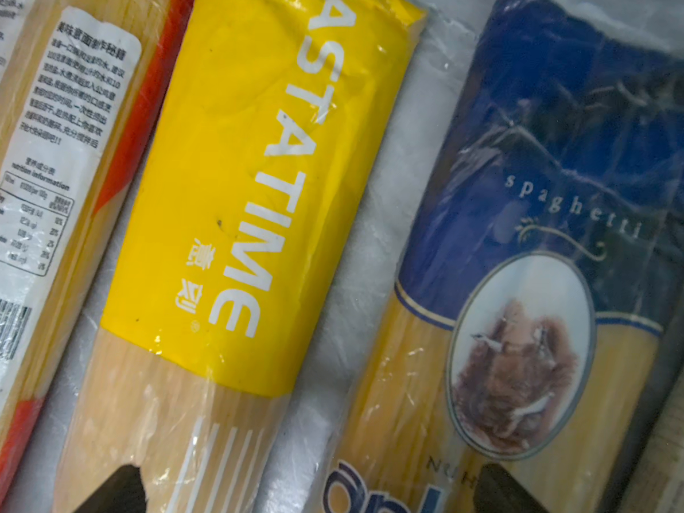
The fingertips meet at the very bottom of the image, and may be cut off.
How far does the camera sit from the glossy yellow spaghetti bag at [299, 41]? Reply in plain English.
Its depth is about 13.2 cm.
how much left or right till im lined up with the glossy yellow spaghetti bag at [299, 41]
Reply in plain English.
Maybe 0.3 cm to the left.
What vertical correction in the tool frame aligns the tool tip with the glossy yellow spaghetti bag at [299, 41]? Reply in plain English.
Go 9.2 cm up.
